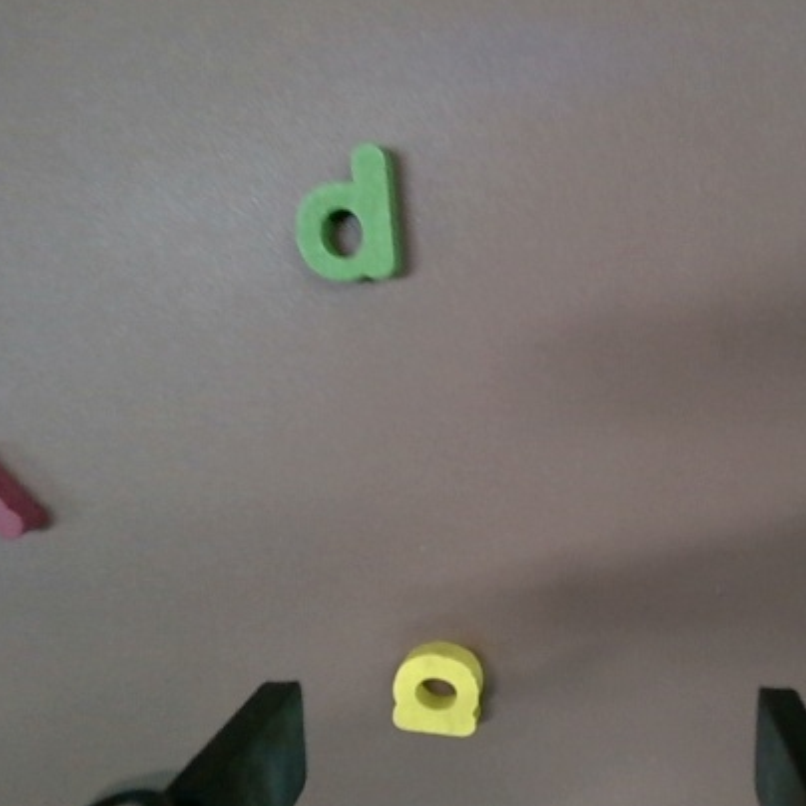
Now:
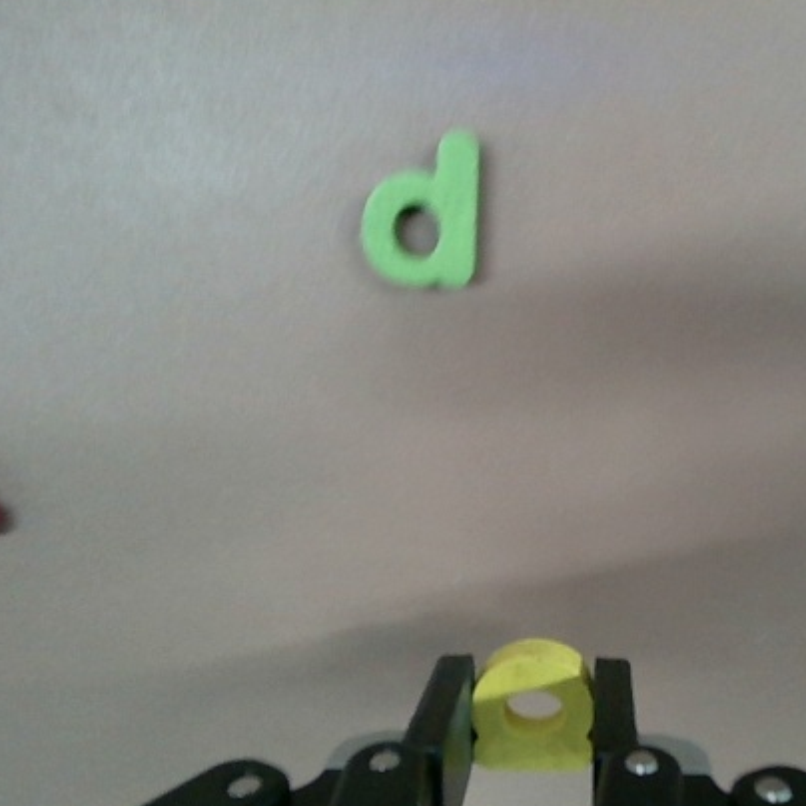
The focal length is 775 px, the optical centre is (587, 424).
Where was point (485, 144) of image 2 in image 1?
[396, 147]
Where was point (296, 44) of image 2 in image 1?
[229, 87]
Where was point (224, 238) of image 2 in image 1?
[191, 259]
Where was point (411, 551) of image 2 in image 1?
[380, 523]
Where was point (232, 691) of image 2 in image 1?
[242, 659]
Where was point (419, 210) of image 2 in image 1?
[347, 213]
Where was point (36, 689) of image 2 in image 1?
[85, 663]
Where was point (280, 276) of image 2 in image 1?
[239, 286]
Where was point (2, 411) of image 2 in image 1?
[36, 425]
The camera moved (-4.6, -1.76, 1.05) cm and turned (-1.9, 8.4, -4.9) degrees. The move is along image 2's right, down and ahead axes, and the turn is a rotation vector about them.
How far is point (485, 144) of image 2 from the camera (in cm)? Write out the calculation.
Match in image 1: (396, 147)
Lens distortion: small
Corrected for the turn = (396, 147) rotated by (1.9, -8.4, 4.9) degrees = (294, 82)
Parallax in x = 294 - 485 = -191 px
Pixels from centre = 294 - 587 = -293 px
Depth = (focal length · move right - pixels from centre · move ahead) / parallax = (775 · (-4.6) - (-293) · 1.05) / (-191) = (-3565 - (-307.65)) / (-191) = -3257.35 / (-191) = 17.1 cm
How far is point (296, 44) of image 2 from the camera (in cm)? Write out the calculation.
Match in image 1: (229, 87)
Lens distortion: small
Corrected for the turn = (229, 87) rotated by (1.9, -8.4, 4.9) degrees = (108, -11)
Parallax in x = 108 - 296 = -188 px
Pixels from centre = 108 - 587 = -479 px
Depth = (focal length · move right - pixels from centre · move ahead) / parallax = (775 · (-4.6) - (-479) · 1.05) / (-188) = (-3565 - (-502.95)) / (-188) = -3062.05 / (-188) = 16.3 cm
